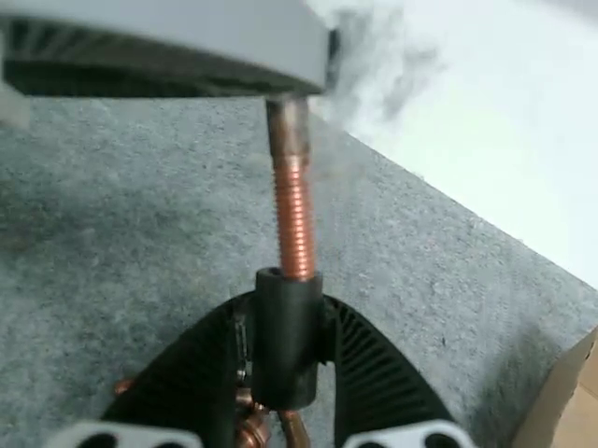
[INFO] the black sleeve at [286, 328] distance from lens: 11 cm.
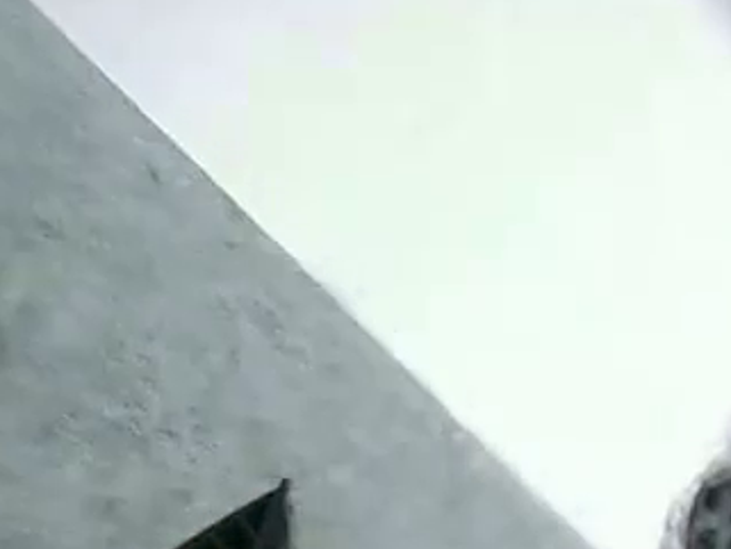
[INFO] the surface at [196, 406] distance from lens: 32 cm.
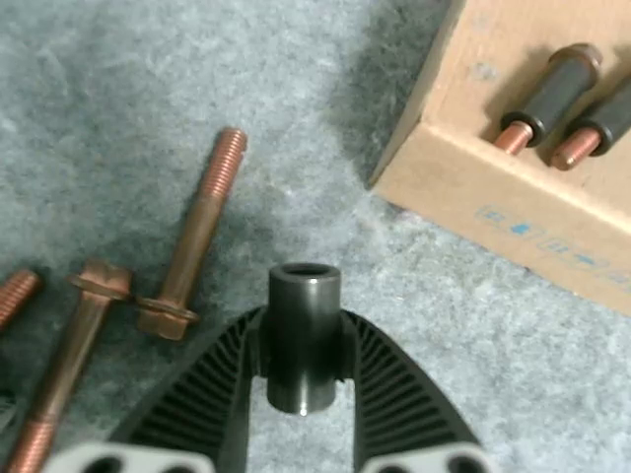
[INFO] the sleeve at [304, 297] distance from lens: 11 cm.
